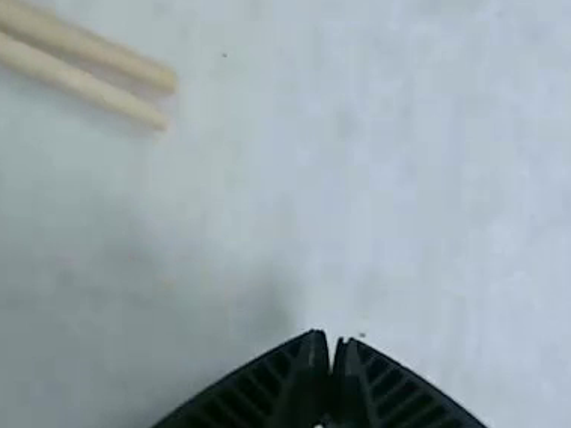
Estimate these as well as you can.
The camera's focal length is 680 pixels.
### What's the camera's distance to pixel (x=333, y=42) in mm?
148 mm

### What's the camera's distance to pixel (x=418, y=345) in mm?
148 mm

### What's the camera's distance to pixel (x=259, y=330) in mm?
141 mm

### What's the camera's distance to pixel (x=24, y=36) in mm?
133 mm

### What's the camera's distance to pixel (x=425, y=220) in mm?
150 mm

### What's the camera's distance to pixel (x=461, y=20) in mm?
155 mm

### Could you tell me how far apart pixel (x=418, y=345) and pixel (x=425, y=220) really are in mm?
28 mm

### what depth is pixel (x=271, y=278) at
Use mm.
142 mm

